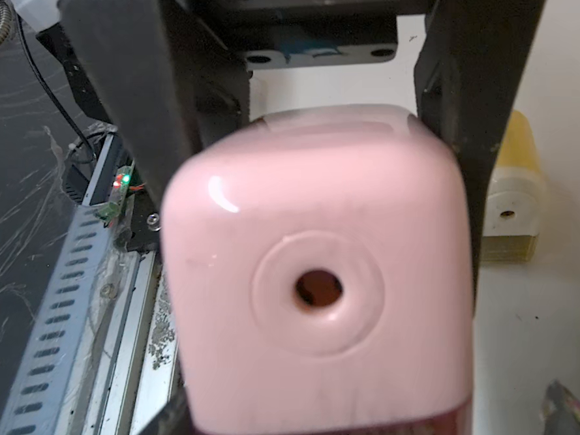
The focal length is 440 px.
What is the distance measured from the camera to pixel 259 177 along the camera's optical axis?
78 millimetres

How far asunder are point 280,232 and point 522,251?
24.7 centimetres

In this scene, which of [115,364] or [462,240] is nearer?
[462,240]

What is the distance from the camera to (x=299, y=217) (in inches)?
2.98

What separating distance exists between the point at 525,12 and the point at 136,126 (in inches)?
3.21

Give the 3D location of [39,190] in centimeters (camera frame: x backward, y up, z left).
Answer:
(-45.3, 2.7, 22.3)

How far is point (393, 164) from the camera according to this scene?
7.5cm

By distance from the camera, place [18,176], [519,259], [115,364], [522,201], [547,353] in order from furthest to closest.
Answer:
[18,176] > [115,364] > [519,259] > [547,353] > [522,201]

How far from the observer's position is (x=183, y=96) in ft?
0.320

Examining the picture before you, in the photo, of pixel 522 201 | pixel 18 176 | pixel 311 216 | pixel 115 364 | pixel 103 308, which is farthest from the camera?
pixel 18 176

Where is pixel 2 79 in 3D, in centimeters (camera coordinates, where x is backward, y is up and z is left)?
(-58.5, 15.8, 33.5)

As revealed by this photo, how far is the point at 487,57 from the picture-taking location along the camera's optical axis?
7.9 centimetres

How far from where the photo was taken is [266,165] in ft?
0.260

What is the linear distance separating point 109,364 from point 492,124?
0.316m

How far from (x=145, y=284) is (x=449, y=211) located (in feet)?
1.056

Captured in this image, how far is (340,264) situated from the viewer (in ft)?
0.252

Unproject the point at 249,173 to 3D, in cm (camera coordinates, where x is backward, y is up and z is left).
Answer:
(-7.9, 0.8, 0.6)

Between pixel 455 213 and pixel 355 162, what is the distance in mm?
20

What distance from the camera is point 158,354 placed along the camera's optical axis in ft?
1.090

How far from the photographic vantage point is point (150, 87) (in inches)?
3.71

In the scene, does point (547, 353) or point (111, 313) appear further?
point (111, 313)

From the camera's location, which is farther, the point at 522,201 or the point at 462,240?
the point at 522,201
